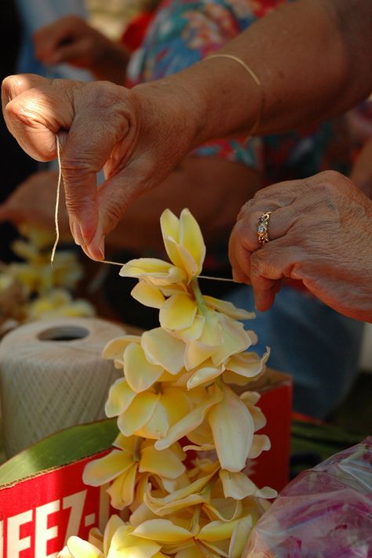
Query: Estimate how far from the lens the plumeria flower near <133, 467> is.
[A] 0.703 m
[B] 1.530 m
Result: [A] 0.703 m
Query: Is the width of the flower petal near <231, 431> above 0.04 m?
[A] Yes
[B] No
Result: [B] No
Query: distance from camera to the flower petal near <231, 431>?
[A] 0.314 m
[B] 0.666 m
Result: [B] 0.666 m
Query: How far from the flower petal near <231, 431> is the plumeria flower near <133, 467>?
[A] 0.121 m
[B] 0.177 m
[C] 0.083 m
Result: [C] 0.083 m
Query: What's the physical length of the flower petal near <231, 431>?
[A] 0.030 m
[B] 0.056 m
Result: [B] 0.056 m
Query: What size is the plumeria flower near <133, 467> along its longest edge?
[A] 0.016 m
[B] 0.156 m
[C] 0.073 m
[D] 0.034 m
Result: [C] 0.073 m
